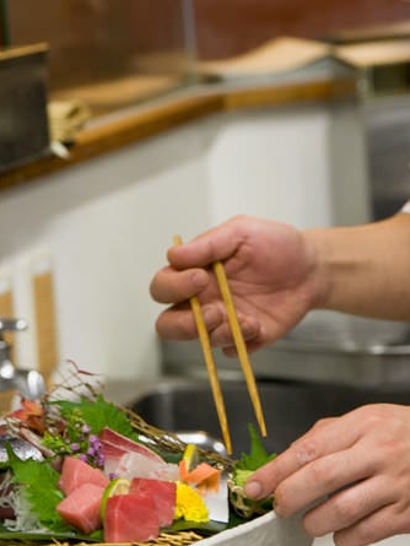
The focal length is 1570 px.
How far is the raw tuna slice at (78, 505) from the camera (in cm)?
122.7
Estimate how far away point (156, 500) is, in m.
1.257
